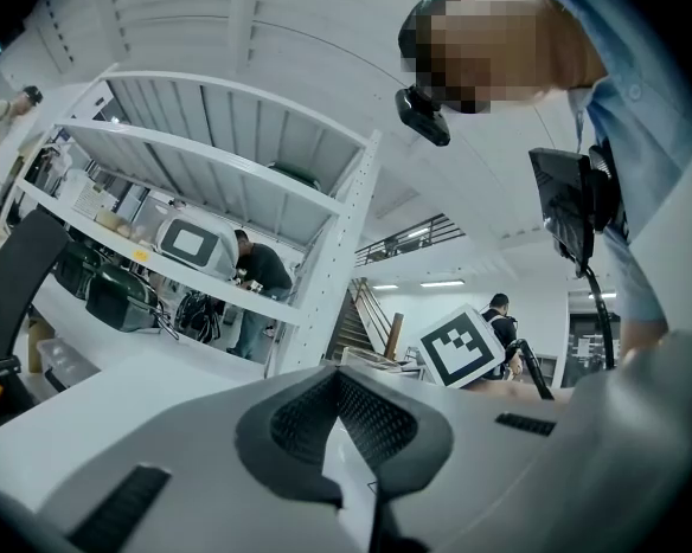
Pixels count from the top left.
Camera-to-spot at (315, 180) range? Answer in a sentence.
Answer:
The spot at (315, 180) lies at roughly 2.7 feet from the camera.
Does the spot at (281, 137) appear deeper in the image than the spot at (476, 243)? True or false?
Answer:
False.
Does the spot at (324, 226) lie farther from the camera than the spot at (416, 245)? True or false?
Answer:
False.
The spot at (427, 316): less than 7.1 feet from camera? True or false?
Answer:
False.
Where along the depth axis is the spot at (390, 229), counting from the camera? Answer in a sentence.
Answer:
The range from the camera to the spot at (390, 229) is 16.0 feet.
How far would I have to move to get from the spot at (390, 229) to the spot at (476, 243) in a straight line? Answer in a sentence.
Answer:
A string stretched from the spot at (390, 229) to the spot at (476, 243) would measure 9.1 feet.
